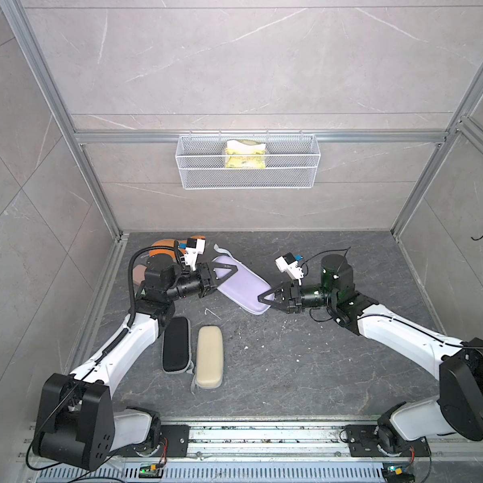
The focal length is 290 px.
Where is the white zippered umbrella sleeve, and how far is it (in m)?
(208, 375), 0.822 m
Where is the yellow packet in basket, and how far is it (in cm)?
(246, 153), 88.9 cm
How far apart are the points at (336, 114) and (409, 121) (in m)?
0.24
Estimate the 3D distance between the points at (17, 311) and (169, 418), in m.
0.48
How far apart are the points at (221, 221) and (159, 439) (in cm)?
79.9
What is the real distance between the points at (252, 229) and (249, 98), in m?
0.53
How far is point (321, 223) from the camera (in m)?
1.24
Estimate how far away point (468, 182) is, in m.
0.88
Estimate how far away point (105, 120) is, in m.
0.91
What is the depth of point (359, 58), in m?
0.78
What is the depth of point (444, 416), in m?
0.48
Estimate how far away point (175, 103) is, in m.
0.87
